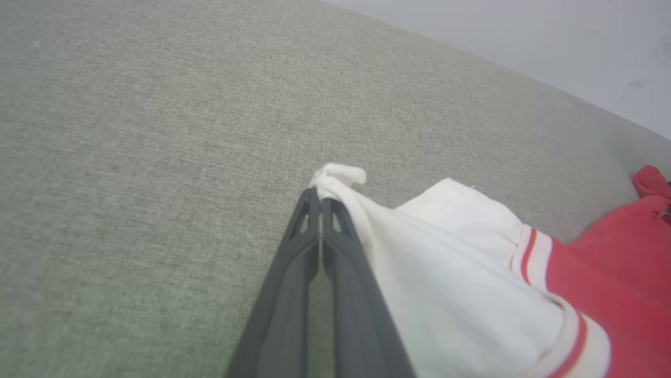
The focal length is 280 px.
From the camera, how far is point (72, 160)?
11.6 centimetres

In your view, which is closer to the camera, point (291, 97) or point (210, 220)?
point (210, 220)

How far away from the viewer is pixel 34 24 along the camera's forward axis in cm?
15.6

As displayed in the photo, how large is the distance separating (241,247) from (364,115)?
122mm

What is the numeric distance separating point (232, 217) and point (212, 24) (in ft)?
0.561

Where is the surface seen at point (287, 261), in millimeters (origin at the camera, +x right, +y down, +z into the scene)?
(-12, 19, 73)

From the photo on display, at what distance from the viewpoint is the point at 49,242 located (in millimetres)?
98

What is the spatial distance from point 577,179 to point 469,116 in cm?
10.3

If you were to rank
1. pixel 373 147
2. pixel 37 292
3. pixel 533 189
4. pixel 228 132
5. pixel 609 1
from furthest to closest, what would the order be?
pixel 609 1, pixel 533 189, pixel 373 147, pixel 228 132, pixel 37 292

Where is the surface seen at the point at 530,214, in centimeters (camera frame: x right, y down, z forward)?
(13.0, 1.7, 18.4)

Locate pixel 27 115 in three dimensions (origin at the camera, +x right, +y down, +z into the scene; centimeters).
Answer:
(-14.5, -3.4, 12.0)

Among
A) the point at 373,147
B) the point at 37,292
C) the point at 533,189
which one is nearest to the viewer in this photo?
the point at 37,292

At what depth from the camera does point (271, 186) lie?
0.455 feet

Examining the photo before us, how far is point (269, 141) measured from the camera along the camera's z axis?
0.153 metres

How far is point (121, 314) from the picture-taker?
0.096 metres

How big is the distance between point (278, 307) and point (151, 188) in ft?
0.307

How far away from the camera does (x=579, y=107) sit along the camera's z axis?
336mm

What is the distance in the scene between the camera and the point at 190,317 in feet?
0.334

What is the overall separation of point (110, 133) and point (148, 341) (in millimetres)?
96

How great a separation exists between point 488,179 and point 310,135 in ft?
0.413

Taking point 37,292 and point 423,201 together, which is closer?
point 37,292

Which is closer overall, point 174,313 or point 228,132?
point 174,313

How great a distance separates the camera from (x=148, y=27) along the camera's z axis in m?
0.183
